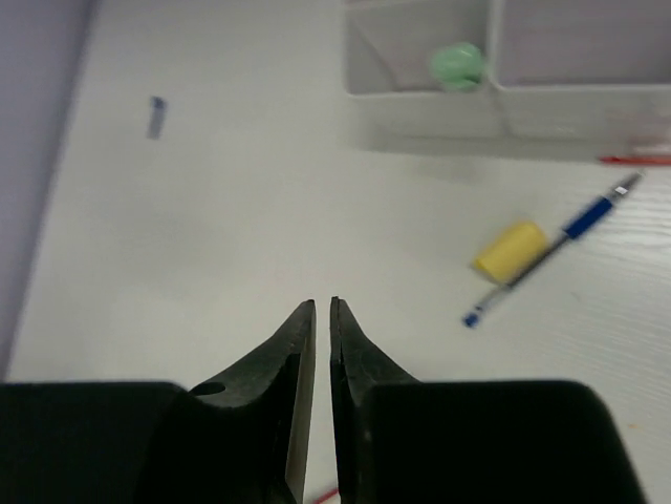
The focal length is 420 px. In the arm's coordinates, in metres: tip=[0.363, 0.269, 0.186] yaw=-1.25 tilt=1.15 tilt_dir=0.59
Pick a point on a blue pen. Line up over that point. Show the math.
Blue pen: pixel (598, 210)
Spot straight below the gripper: (450, 322)
Offset right in the picture ≈ 0.095 m
Offset up in the picture ≈ 0.062 m
Picture right, in the arm's axes = (cos(yaw), sin(yaw)) = (cos(-1.25), sin(-1.25)) = (0.315, -0.949)
Picture up, in the arm's axes = (-sin(yaw), cos(yaw)) = (0.949, 0.315)
Move = offset right × picture right + offset up × picture up = 0.095 × (0.315, -0.949) + 0.062 × (0.949, 0.315) = (0.089, -0.071) m
New position = tip + move = (0.363, 0.269) + (0.089, -0.071) = (0.452, 0.198) m
Distance to move = √(0.089² + (-0.071)²) = 0.114 m
Lined up before moving (within 0.02 m)? 0.114 ≥ 0.02, so no
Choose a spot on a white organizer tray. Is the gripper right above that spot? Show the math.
White organizer tray: pixel (581, 67)
Spot straight below the gripper: (450, 322)
Offset right in the picture ≈ 0.096 m
Offset up in the picture ≈ 0.147 m
Picture right, in the arm's axes = (cos(yaw), sin(yaw)) = (cos(-1.25), sin(-1.25)) = (0.315, -0.949)
Picture up, in the arm's axes = (-sin(yaw), cos(yaw)) = (0.949, 0.315)
Move = offset right × picture right + offset up × picture up = 0.096 × (0.315, -0.949) + 0.147 × (0.949, 0.315) = (0.170, -0.045) m
New position = tip + move = (0.363, 0.269) + (0.170, -0.045) = (0.533, 0.224) m
Distance to move = √(0.170² + (-0.045)²) = 0.176 m
Lined up (within 0.02 m)? 0.176 ≥ 0.02, so no
